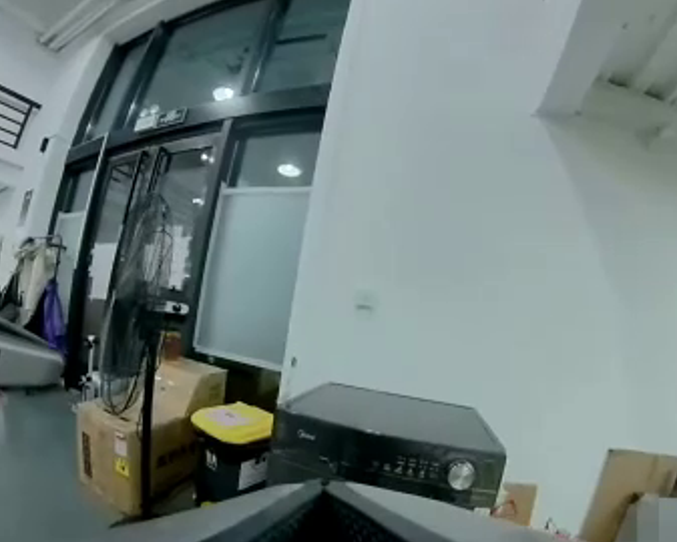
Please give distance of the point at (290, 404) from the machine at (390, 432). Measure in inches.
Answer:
11.5 inches.
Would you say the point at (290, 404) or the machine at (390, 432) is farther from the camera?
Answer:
The point at (290, 404).
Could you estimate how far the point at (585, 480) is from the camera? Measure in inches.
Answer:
39.2 inches.
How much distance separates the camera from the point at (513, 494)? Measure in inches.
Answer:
39.3 inches.
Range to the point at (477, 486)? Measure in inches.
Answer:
21.2 inches.
